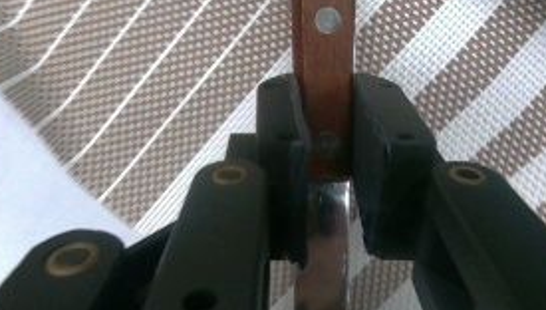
### which one is more distant the surface at x=445, y=205 or the knife near x=324, y=64
Reply in plain English.
Comparing the knife near x=324, y=64 and the surface at x=445, y=205, the more distant object is the knife near x=324, y=64.

### which one is more distant the surface at x=263, y=171 or the surface at x=505, y=54
Reply in plain English.
Comparing the surface at x=505, y=54 and the surface at x=263, y=171, the more distant object is the surface at x=505, y=54.

### which one is more distant the surface at x=332, y=46 or the surface at x=72, y=207
Reply in plain English.
Comparing the surface at x=72, y=207 and the surface at x=332, y=46, the more distant object is the surface at x=72, y=207.

